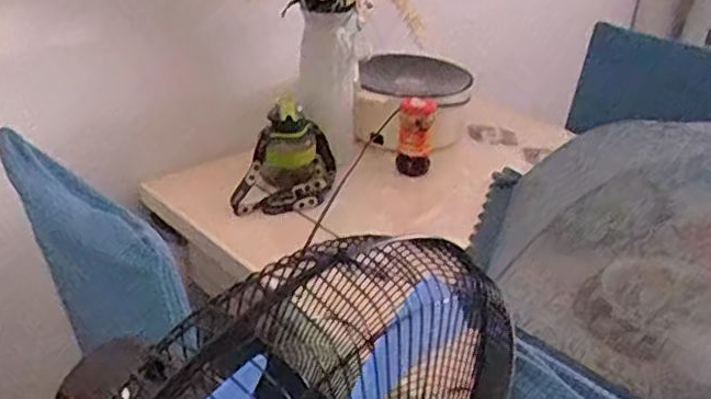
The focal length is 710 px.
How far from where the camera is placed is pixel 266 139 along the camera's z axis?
129.9 cm

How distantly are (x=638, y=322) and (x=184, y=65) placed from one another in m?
0.859

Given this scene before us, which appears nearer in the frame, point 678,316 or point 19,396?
point 678,316

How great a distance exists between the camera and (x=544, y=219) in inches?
49.21

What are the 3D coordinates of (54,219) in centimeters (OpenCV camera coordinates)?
(-35.0, 2.4, 82.9)

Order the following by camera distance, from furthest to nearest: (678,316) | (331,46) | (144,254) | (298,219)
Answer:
(331,46)
(298,219)
(678,316)
(144,254)

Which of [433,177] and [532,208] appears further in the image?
[433,177]

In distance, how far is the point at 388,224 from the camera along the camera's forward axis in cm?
125.5

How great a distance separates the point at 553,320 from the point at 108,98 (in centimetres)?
85.7

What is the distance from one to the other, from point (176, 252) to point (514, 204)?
2.090ft

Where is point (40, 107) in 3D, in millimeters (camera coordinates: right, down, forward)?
(-555, -161, 1260)

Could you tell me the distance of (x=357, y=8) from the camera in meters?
1.306

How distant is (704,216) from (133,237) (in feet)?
2.666

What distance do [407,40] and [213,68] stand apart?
0.385 metres

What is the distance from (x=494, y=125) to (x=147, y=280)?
3.782ft

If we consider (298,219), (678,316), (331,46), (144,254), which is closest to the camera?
(144,254)

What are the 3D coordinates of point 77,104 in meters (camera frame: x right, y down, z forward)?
(-0.493, -0.168, 1.270)

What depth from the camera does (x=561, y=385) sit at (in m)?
0.568

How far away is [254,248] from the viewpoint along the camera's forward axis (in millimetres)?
1156

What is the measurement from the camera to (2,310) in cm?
132.2

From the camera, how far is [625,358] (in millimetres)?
914

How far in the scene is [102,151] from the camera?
4.226 feet

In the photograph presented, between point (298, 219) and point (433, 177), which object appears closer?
point (298, 219)
